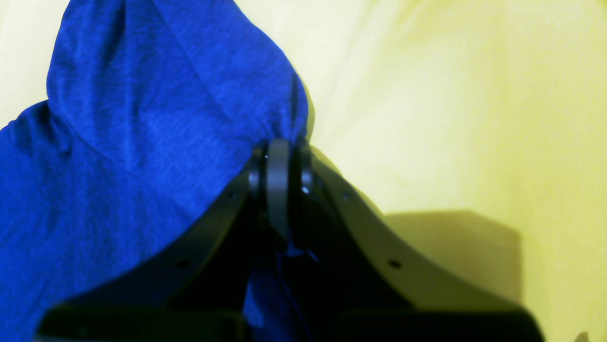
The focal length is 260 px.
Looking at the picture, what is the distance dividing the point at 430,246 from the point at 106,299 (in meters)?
0.113

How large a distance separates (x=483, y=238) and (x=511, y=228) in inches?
0.43

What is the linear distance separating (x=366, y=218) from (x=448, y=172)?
5.8 centimetres

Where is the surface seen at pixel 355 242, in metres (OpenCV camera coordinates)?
(0.014, 0.018, 0.068)

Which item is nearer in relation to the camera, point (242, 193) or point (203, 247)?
point (203, 247)

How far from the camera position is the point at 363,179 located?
123mm

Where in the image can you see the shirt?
(143, 143)

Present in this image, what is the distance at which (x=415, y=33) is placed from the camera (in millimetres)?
118

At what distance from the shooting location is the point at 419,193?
11.5 cm

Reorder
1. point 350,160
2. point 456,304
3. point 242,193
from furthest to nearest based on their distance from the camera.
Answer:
point 350,160 → point 242,193 → point 456,304

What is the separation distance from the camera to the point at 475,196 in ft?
0.356

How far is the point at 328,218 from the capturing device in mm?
85

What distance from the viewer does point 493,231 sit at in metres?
0.106

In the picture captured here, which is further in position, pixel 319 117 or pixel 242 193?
pixel 319 117

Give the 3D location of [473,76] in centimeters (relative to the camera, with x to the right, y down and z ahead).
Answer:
(7.3, -4.0, 11.1)

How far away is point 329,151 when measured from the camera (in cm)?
12.9

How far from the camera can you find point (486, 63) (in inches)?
4.30

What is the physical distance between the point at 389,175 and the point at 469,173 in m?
0.032
